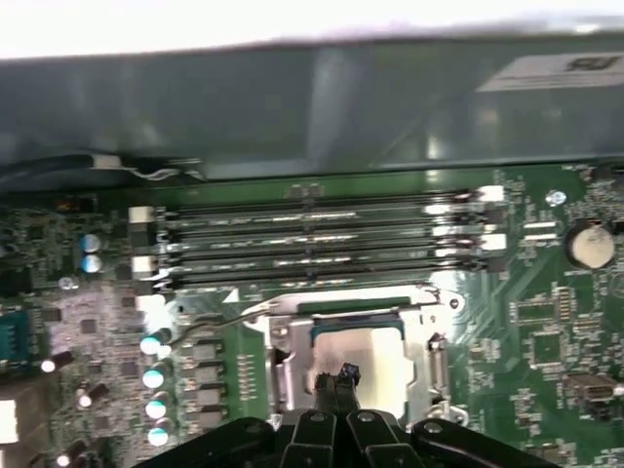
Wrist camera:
Q1. How much farther than point x=31, y=120 is point x=549, y=145 from the camera?
A1. Approximately 6.0 cm.

Q2. At what distance from the camera does the cpu near x=376, y=351 appear?
A2. That's 17.5 cm.

Q3. Point x=395, y=67 or the metal-framed socket near x=283, y=341, which one's closer?
A3. The closer one is point x=395, y=67.

Q4. Depth of point x=523, y=304 from the viewer?
A4. 18.5 cm from the camera.

